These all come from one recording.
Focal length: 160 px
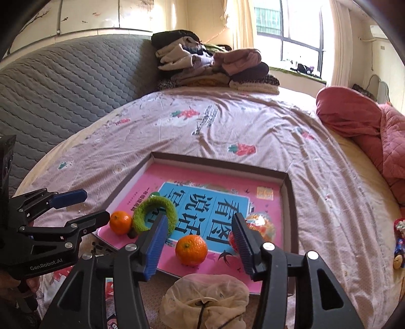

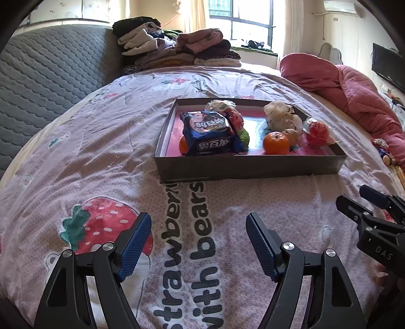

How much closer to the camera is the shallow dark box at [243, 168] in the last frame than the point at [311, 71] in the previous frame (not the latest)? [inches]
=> 63.1 in.
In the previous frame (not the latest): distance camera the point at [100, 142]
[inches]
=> 17.6 in.
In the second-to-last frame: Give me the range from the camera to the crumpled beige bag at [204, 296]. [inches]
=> 4.3 in.
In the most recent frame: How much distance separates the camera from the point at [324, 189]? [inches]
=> 6.6 in.
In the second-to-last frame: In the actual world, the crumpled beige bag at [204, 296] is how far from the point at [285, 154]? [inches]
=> 14.8 in.
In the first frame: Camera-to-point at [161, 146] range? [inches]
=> 16.1 in.
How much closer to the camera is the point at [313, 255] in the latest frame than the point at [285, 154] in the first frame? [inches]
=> 12.0 in.
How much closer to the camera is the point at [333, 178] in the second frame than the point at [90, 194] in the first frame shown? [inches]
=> 3.6 in.
